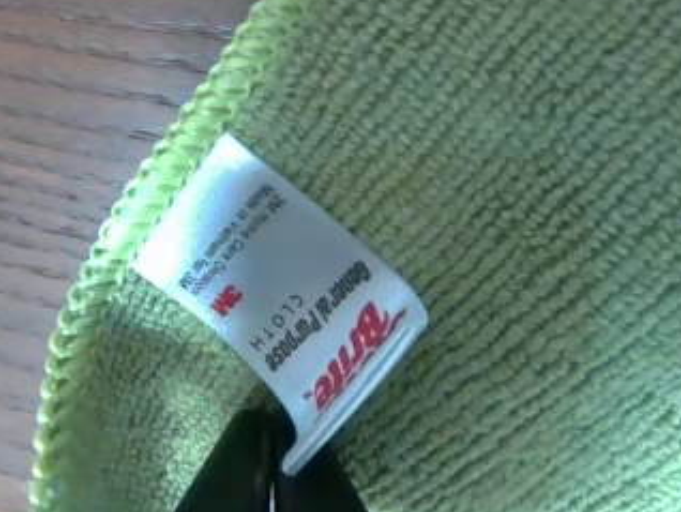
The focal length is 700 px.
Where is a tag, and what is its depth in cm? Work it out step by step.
Pixel: (277, 296)
Edge pixels: (164, 220), (367, 395)
Apparent size = √((367 − 164)² + (395 − 220)²) = 268 px
Real size ≈ 3.1 cm
Distance = focal length × real size ÷ apparent size = 700 × 3.1 ÷ 268 = 8.1 cm
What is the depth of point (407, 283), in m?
0.079
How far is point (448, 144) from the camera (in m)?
0.073
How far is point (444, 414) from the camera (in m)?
0.082
